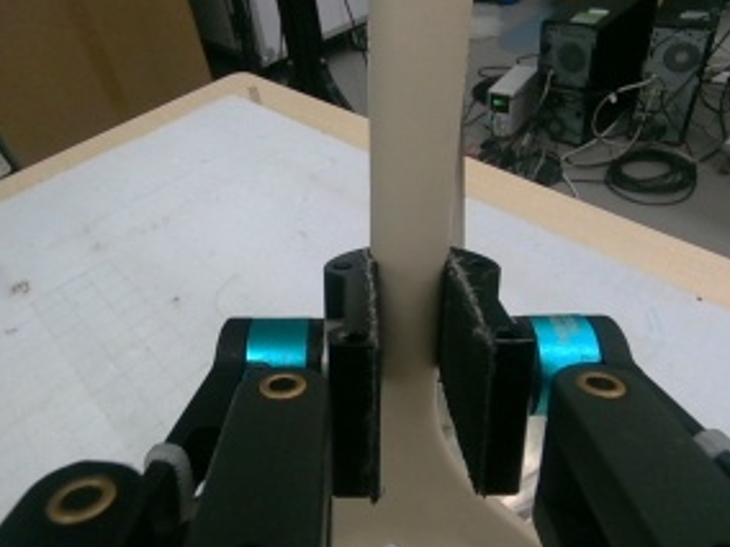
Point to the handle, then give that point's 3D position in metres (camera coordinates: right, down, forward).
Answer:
(409, 163), at (0.007, -0.019, 0.094)

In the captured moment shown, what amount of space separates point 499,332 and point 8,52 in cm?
202.4

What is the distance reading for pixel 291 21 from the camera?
1423mm

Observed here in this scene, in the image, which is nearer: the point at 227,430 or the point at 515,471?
the point at 227,430

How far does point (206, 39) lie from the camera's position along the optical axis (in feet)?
7.31

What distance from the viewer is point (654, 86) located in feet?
5.06

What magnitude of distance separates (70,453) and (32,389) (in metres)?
0.07

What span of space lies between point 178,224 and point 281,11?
1.11 metres

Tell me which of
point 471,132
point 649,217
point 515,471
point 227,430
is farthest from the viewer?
point 471,132

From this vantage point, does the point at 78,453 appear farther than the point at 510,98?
No

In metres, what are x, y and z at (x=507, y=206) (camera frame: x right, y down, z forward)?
(0.118, -0.056, 0.469)

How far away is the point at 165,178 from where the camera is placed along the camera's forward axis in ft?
1.92

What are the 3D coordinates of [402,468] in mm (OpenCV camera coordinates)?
(8, 43, 123)

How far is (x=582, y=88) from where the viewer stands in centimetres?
156.8

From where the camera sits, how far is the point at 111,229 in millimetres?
525

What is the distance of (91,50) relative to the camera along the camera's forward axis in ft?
5.78

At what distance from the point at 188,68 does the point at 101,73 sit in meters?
0.30

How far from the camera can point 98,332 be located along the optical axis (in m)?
0.42
